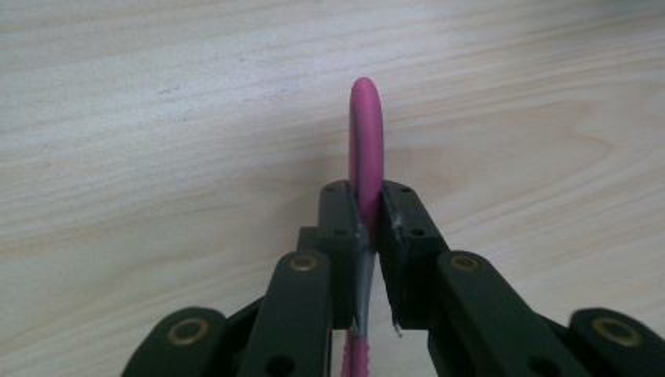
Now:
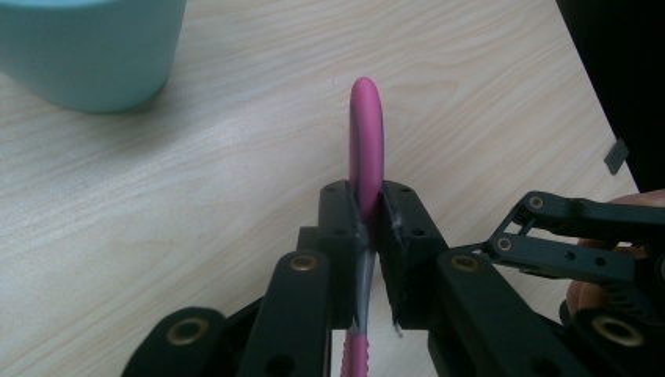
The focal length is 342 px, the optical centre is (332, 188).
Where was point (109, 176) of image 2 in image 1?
[582, 54]
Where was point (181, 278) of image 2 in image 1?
[602, 189]
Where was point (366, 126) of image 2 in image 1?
moved
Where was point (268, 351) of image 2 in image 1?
on the gripper
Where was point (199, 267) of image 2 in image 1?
[621, 184]
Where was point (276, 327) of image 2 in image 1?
on the gripper
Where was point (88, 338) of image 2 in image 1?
[518, 217]
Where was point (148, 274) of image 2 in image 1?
[579, 173]
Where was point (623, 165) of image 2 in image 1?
out of view
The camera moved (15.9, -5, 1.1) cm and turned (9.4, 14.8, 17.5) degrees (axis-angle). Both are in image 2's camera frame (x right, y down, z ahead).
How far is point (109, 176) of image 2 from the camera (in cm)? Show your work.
Match in image 1: (582, 54)
Lens distortion: small
With the camera's turn undone = (582, 54) rotated by (-9.4, -14.8, -17.5) degrees = (424, 82)
Shift in x = 424 - 109 = 315 px
Pixels from centre = 424 - 332 = 92 px
Depth = (focal length * move right - pixels from centre * move ahead) / shift = (342 * 15.9 - 92 * 1.1) / 315 = (5437.8 - 101.2) / 315 = 5336.6 / 315 = 16.9 cm
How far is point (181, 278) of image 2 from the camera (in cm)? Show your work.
Match in image 1: (602, 189)
Lens distortion: small
With the camera's turn undone = (602, 189) rotated by (-9.4, -14.8, -17.5) degrees = (479, 183)
Shift in x = 479 - 181 = 298 px
Pixels from centre = 479 - 332 = 147 px
Depth = (focal length * move right - pixels from centre * move ahead) / shift = (342 * 15.9 - 147 * 1.1) / 298 = (5437.8 - 161.7) / 298 = 5276.1 / 298 = 17.7 cm
